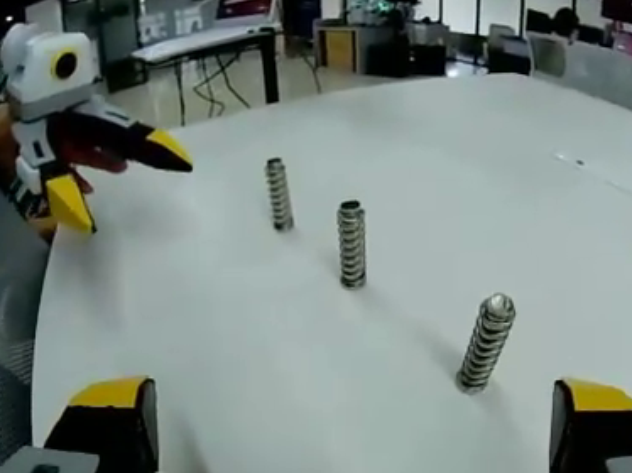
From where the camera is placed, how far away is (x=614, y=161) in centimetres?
37.1

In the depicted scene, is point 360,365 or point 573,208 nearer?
point 360,365

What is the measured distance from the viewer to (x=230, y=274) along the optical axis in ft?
0.81

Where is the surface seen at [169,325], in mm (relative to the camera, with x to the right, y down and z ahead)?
(-94, 56, 211)

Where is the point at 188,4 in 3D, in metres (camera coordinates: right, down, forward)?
(-2.264, -3.948, 4.948)

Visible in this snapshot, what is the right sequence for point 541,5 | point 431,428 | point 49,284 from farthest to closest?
point 541,5, point 49,284, point 431,428

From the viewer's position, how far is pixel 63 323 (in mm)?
213

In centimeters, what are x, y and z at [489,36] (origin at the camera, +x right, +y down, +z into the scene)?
(254.4, -301.6, 432.0)

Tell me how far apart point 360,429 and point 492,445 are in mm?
62

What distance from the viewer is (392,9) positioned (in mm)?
4534

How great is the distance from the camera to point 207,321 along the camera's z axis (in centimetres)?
21.1

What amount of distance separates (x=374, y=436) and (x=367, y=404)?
0.059 ft

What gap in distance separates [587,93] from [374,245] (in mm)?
1006

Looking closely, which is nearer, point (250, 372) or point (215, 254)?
point (250, 372)

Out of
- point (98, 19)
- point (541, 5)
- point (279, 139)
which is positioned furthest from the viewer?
point (98, 19)

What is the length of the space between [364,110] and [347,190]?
28.6 cm

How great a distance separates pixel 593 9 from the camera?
3.41 metres

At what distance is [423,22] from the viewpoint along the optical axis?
15.443 feet

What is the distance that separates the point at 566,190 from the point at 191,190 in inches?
15.83

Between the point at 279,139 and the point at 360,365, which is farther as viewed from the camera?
the point at 279,139

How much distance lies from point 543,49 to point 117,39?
645.2 centimetres

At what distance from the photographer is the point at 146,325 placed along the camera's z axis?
21.1 cm

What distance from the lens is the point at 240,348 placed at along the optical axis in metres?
0.19
